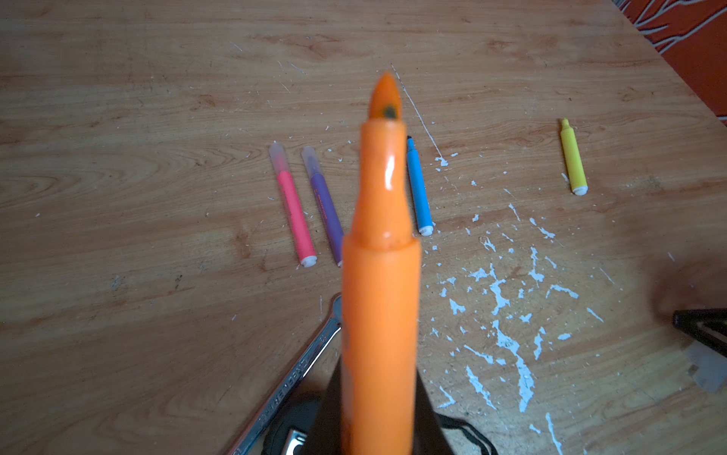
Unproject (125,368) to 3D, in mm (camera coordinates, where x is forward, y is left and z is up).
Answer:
(197, 189, -108)

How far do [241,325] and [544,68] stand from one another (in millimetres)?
561

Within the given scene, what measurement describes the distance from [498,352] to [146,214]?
358 mm

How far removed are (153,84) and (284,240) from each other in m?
0.25

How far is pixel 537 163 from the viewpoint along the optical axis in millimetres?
342

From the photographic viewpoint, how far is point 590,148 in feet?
1.21

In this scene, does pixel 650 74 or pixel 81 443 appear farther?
pixel 650 74

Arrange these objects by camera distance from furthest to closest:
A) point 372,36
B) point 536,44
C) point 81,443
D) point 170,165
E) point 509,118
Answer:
point 536,44, point 372,36, point 509,118, point 170,165, point 81,443

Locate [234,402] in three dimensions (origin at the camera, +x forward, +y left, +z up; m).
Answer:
(0.199, 0.105, -0.133)

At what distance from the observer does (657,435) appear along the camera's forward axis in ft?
0.76

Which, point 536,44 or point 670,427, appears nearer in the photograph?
point 670,427

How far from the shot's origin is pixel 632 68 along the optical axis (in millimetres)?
471

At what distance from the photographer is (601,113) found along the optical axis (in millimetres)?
405

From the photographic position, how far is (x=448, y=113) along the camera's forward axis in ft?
1.17

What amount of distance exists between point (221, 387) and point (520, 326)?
27.2 cm

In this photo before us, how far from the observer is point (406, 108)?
349mm

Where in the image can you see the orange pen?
(379,276)

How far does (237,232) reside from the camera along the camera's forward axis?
25.1 cm
